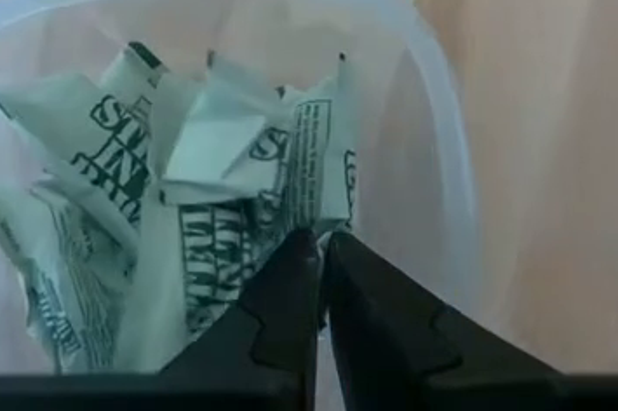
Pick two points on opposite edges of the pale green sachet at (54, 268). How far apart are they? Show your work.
Actual size ≈ 1.9 cm
Endpoints: (23, 283), (113, 241)
Size in pixels = √((113 - 23)² + (283 - 241)²) = 99 px
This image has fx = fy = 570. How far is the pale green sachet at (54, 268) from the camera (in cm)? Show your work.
Depth = focal length · actual size / size in pixels = 570 · 1.9 / 99 = 10.9 cm
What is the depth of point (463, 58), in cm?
14.3
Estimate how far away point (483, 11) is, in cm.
14.3
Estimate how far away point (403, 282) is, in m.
0.08
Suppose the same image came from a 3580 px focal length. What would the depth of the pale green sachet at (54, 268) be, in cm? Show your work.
Depth = focal length · actual size / size in pixels = 3580 · 1.9 / 99 = 68.7 cm
